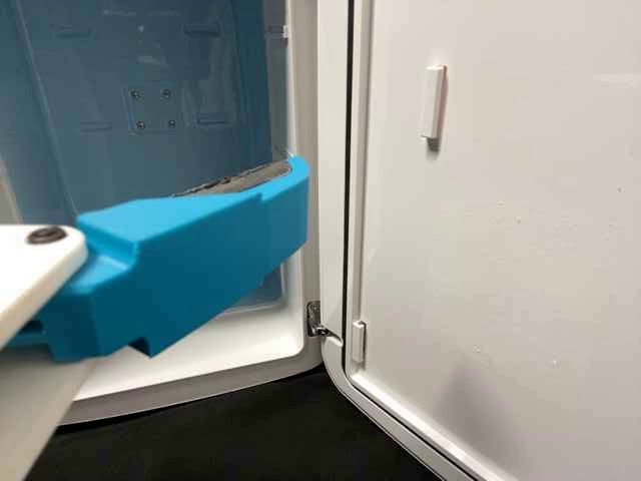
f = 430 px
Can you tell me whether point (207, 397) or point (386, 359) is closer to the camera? point (386, 359)
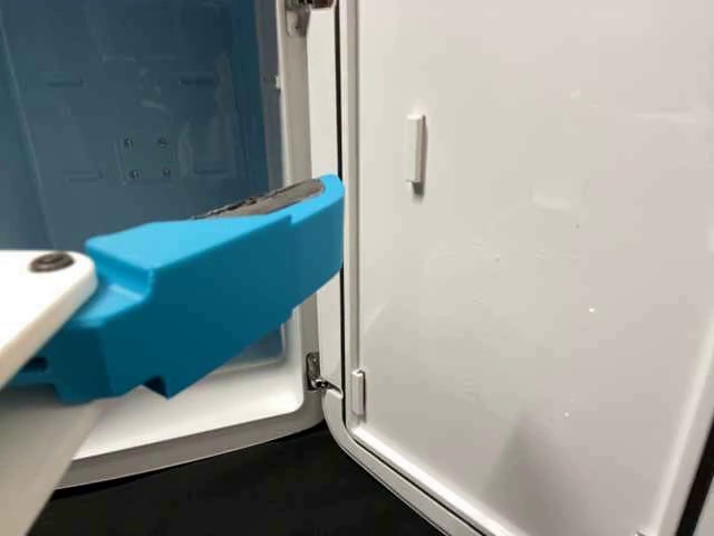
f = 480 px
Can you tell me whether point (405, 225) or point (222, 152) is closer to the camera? point (405, 225)
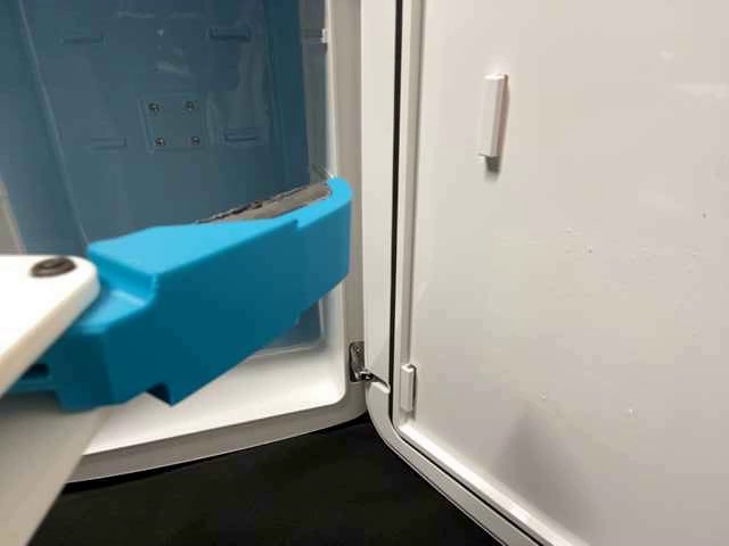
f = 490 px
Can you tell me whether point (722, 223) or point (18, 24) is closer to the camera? point (722, 223)
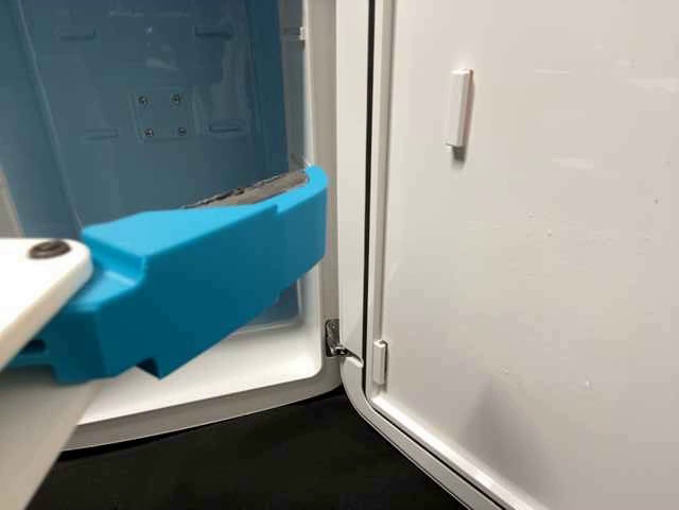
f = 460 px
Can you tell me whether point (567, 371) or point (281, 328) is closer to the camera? point (567, 371)
